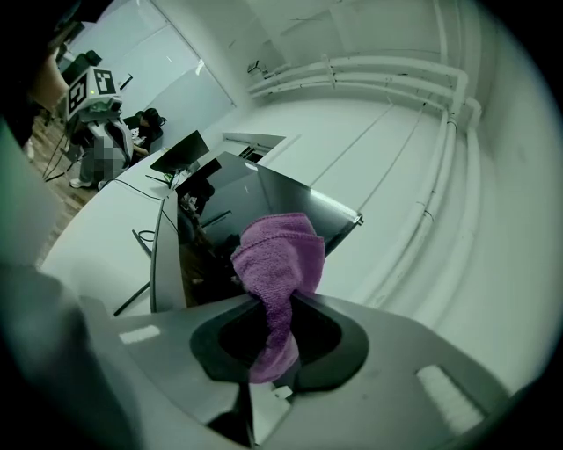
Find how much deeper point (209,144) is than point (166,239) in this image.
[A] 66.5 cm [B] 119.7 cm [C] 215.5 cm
C
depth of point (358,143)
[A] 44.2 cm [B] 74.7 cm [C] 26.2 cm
B
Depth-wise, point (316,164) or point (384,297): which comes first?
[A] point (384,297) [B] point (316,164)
A
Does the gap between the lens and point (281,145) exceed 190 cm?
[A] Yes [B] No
B
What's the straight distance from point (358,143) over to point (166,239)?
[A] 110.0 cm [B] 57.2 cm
A
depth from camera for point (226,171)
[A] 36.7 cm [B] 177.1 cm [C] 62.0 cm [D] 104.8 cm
A
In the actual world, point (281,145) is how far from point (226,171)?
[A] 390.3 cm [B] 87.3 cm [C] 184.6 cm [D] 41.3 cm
B
